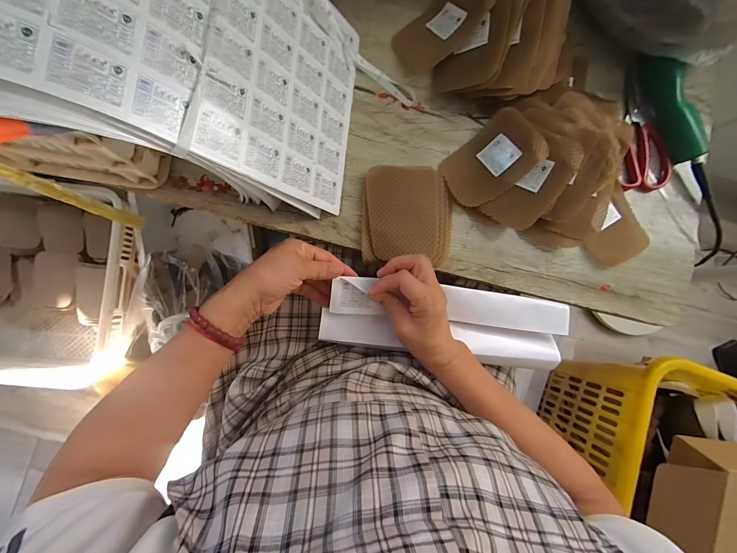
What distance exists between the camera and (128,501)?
22.0 centimetres

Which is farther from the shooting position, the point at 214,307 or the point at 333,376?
the point at 333,376

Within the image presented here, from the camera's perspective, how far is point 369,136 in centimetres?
43.2

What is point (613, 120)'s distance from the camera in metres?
0.420

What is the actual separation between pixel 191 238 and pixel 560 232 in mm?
898

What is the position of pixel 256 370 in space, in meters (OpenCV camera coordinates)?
(-0.139, 0.117, 0.391)

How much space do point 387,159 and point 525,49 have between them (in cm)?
21.5

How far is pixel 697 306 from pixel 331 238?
1.441 meters

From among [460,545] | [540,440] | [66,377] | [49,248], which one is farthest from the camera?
[49,248]

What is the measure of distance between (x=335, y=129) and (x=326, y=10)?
0.434 feet

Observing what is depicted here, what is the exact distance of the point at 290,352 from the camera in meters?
0.399

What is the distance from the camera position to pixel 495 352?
42.1 cm

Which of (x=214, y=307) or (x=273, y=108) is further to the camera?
(x=273, y=108)

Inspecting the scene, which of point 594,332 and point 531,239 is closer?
point 531,239

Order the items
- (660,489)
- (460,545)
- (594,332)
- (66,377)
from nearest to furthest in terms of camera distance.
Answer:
1. (460,545)
2. (660,489)
3. (66,377)
4. (594,332)

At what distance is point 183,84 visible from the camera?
0.848ft

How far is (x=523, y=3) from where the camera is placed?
38.7cm

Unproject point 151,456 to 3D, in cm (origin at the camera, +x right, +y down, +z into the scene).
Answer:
(-18.6, 15.4, 27.1)

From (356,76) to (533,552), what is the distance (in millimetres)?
521

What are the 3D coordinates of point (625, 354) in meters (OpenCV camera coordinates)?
(0.839, 0.253, 1.026)

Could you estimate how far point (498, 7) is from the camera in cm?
39.5

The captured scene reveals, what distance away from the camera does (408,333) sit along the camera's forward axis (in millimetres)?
339
